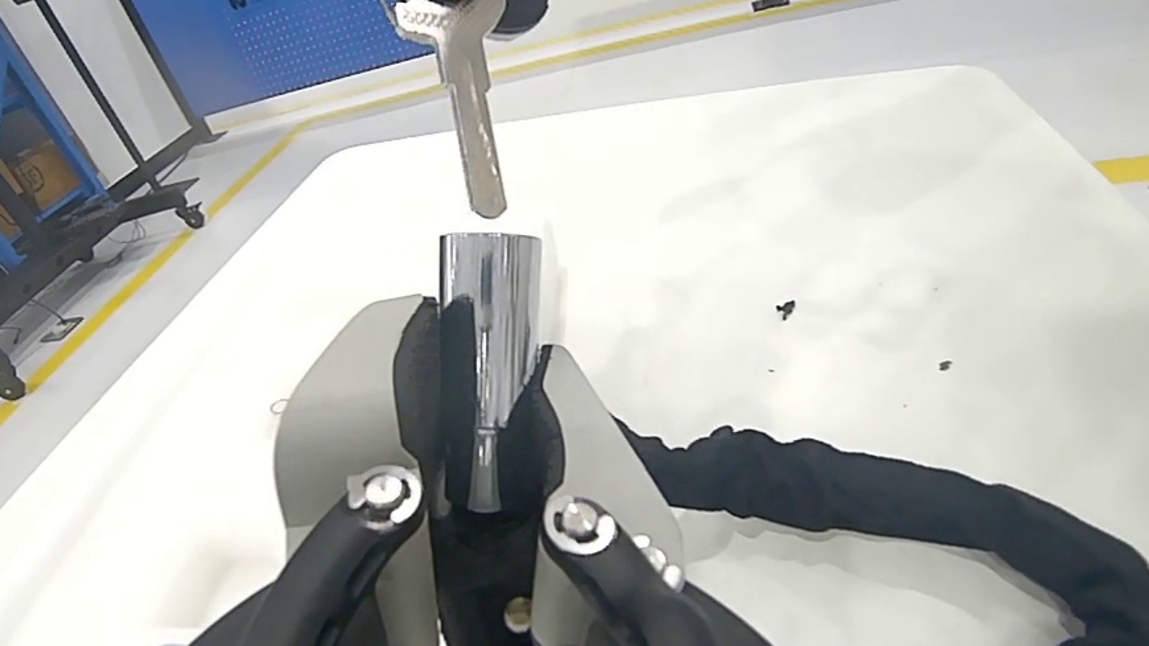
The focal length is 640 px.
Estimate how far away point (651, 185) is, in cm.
45.4
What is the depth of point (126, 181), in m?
2.98
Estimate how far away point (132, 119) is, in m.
3.13
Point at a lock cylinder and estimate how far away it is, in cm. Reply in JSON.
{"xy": [486, 276], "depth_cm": 11.9}
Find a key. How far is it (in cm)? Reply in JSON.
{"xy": [473, 107], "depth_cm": 13.1}
